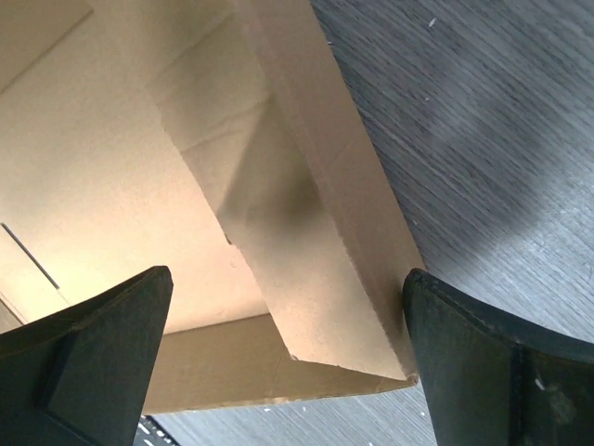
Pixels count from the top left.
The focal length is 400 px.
Looking down the gripper's axis, the fingertips are behind the plain brown corrugated cardboard box @ column 149, row 135 by 8cm.
The TCP must translate sideways to align with the plain brown corrugated cardboard box @ column 149, row 135, by 7cm left.
